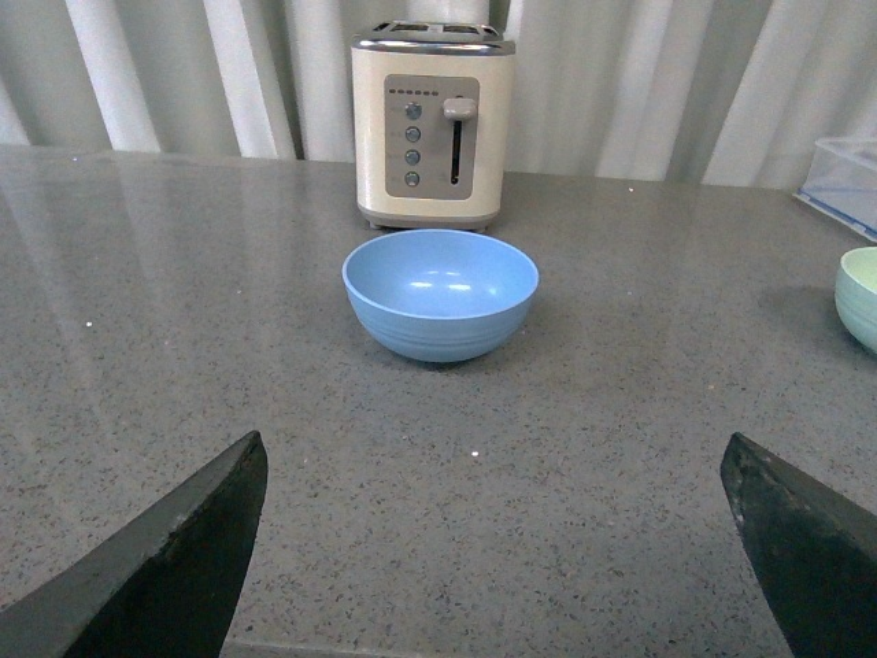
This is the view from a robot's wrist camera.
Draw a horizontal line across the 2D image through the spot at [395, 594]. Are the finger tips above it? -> Yes
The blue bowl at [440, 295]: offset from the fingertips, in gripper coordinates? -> Left 0.006 metres, down 0.125 metres and forward 0.328 metres
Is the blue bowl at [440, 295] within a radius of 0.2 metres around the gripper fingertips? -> No
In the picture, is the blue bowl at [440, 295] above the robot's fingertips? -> Yes
